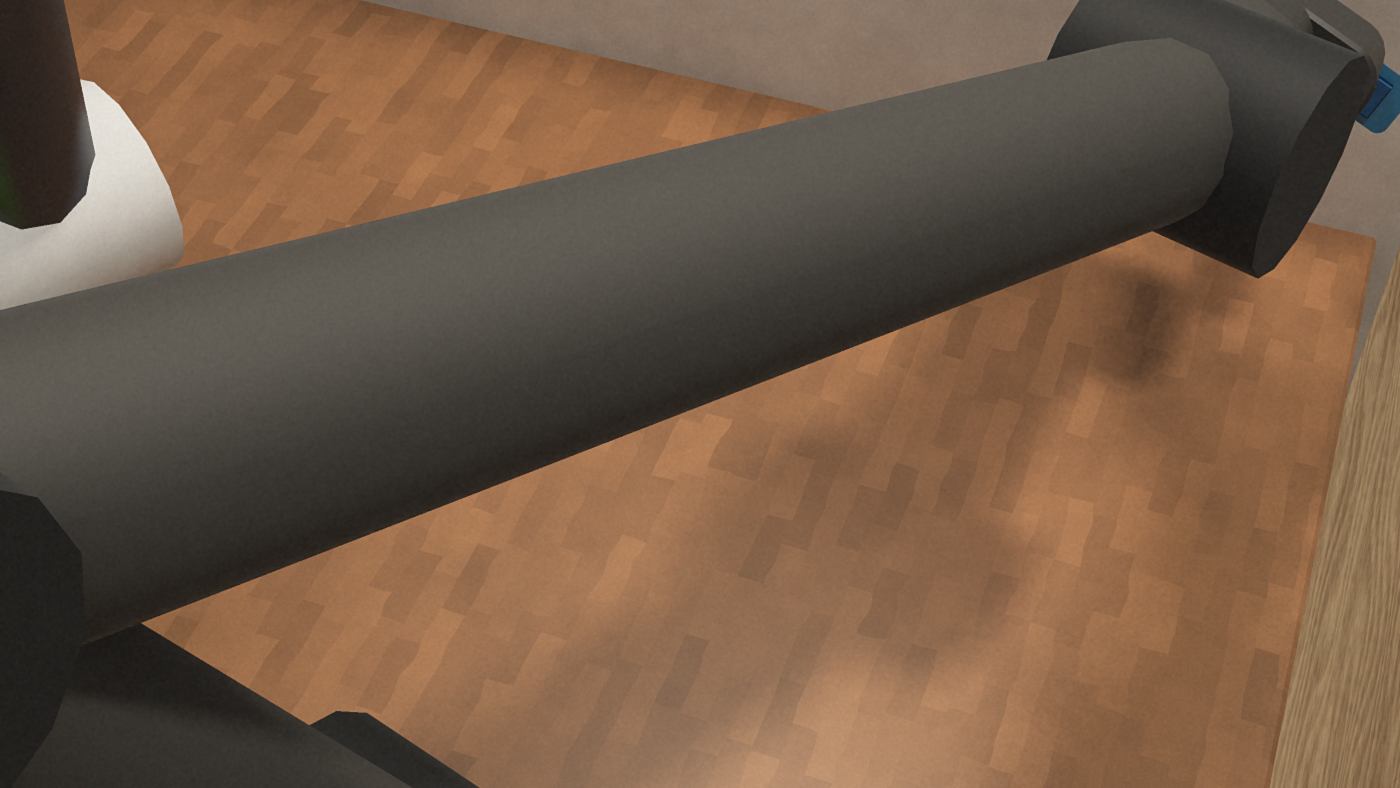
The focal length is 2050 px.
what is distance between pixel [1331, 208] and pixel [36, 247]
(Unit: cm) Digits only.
55.6
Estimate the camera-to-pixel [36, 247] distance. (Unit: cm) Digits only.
69.6
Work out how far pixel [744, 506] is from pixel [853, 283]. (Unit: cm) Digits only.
36.7
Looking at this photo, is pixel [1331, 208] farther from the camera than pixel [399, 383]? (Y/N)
Y
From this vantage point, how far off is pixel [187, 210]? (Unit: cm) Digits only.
92.3
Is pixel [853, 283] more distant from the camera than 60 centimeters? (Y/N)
N
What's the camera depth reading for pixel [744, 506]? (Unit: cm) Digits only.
80.7
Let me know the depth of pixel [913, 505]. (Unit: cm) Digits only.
80.9
